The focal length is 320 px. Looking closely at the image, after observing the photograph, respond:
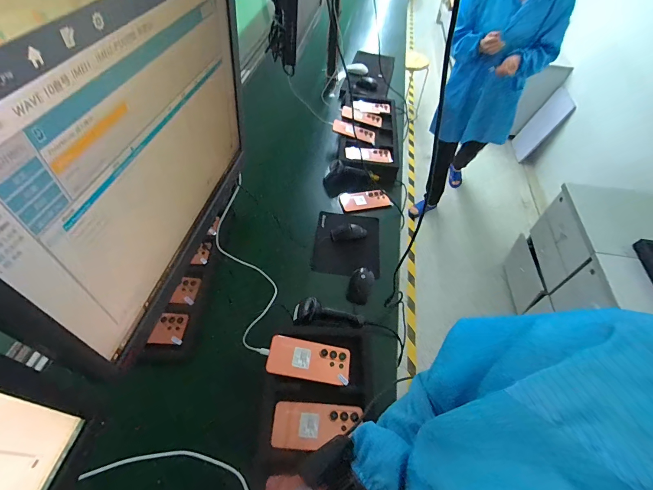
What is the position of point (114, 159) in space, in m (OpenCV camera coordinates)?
(-0.159, -0.064, 0.238)

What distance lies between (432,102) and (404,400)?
2.612 metres

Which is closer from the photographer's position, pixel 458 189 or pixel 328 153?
pixel 328 153

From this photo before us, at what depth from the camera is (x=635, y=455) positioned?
0.506 ft

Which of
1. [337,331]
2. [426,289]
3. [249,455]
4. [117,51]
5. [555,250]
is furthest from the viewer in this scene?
[426,289]

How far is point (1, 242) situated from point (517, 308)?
1.871 metres

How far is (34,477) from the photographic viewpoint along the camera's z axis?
22.4 cm

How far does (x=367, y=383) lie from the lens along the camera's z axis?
2.153 feet

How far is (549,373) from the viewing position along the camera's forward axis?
0.194m

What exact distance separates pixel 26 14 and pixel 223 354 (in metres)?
0.606

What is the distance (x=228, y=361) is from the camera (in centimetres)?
64.3

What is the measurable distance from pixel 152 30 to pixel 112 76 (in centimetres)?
6.0

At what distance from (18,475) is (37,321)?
104 millimetres

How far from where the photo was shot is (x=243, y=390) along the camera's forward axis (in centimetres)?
61.3

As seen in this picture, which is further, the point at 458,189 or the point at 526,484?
the point at 458,189

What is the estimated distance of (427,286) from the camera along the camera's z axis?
2.013 meters

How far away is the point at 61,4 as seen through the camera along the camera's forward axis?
0.172 metres

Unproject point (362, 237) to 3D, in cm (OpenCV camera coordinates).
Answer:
(11.3, -2.4, 99.1)

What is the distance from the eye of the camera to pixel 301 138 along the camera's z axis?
3.755 ft

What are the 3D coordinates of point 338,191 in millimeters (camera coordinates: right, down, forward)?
(44, -188, 1126)

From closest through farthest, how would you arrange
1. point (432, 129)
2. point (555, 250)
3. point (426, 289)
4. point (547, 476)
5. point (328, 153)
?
point (547, 476)
point (328, 153)
point (555, 250)
point (432, 129)
point (426, 289)

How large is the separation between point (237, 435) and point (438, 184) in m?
1.799

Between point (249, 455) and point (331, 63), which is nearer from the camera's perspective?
point (249, 455)
